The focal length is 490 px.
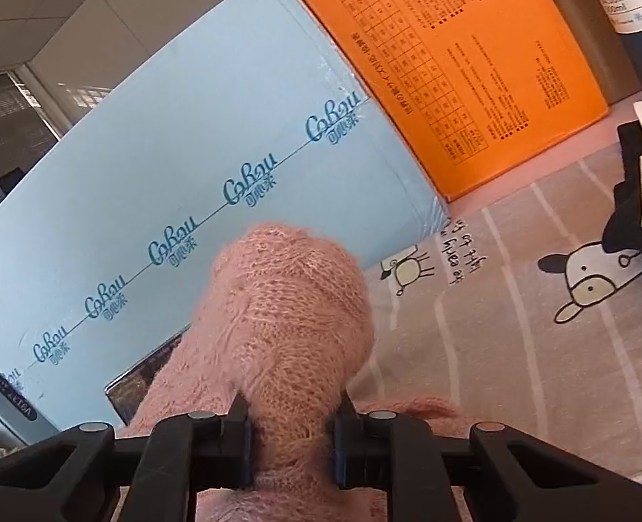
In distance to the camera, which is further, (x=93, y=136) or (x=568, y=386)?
(x=93, y=136)

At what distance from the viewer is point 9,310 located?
427 millimetres

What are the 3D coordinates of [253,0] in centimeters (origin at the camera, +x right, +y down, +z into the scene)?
(-5.3, -21.6, 36.7)

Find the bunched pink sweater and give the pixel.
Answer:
[290, 312]

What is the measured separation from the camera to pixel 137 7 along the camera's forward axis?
11.915 feet

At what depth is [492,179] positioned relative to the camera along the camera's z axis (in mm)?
471

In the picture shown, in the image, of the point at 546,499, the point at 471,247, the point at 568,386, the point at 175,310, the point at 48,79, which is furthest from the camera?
the point at 48,79

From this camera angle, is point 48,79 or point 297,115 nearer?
point 297,115

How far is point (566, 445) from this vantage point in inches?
7.31

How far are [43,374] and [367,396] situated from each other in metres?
0.36

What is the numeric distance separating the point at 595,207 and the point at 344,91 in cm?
22.1

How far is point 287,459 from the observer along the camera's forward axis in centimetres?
10.8

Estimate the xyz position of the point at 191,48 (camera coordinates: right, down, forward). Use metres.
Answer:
(-0.105, -0.177, 0.374)

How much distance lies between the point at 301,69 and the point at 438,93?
138 mm

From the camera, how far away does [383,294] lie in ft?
1.32

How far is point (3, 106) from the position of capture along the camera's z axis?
3.42 m

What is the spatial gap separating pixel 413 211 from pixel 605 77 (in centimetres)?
23.8

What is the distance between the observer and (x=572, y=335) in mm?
235
